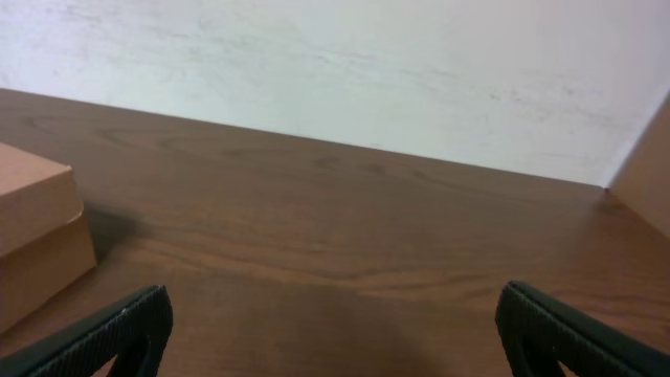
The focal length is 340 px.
How far ahead along the tool axis is the box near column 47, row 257 from the TCP?
Options: 0.08 m | 0.13 m | 0.04 m
0.13 m
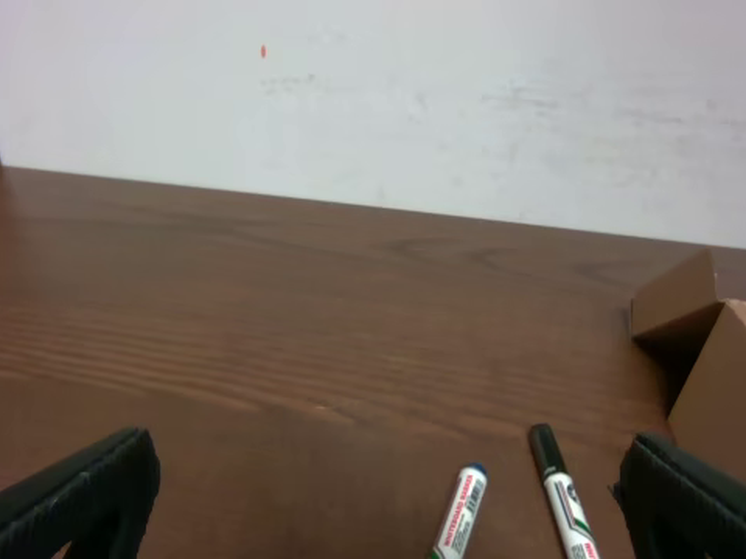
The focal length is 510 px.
How far ahead along the tool axis is the black cap from the TCP?
Options: 0.15 m | 0.25 m
0.15 m
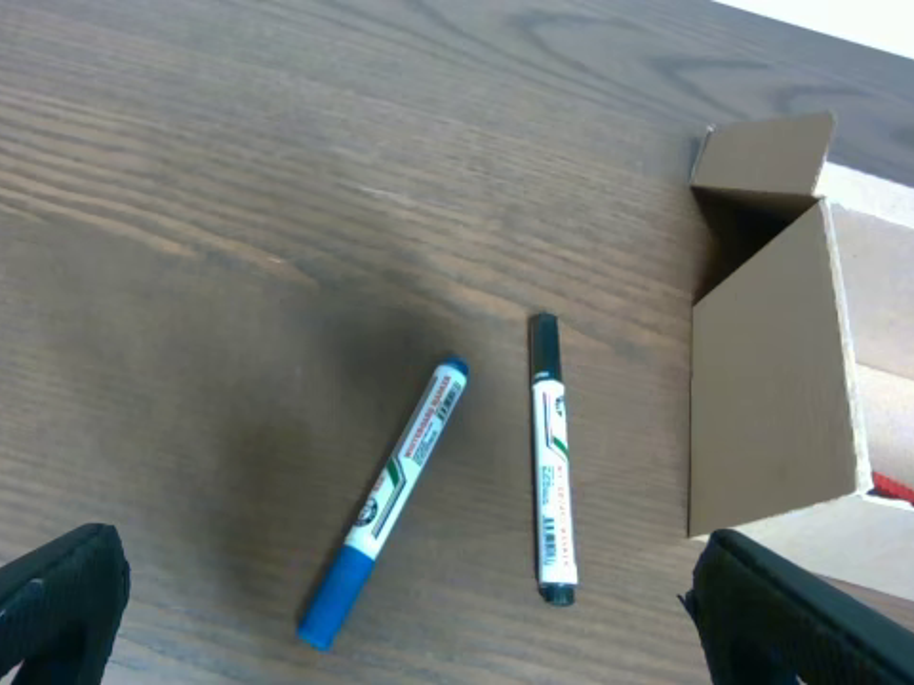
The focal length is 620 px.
How far ahead along the tool axis is the black cap near column 543, row 326 from the TCP?
Options: 0.22 m | 0.12 m
0.22 m
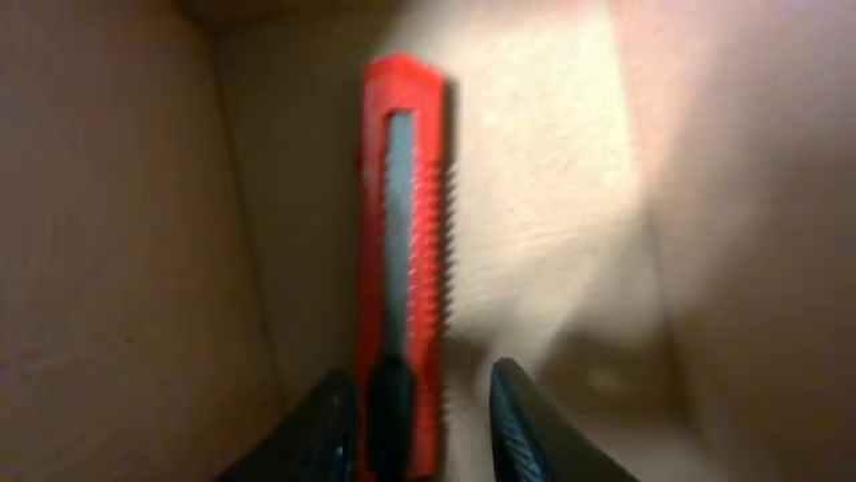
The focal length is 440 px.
How far ahead along the tool axis is the orange box cutter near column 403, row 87 from the TCP?
Options: 0.03 m | 0.02 m | 0.07 m | 0.04 m
0.07 m
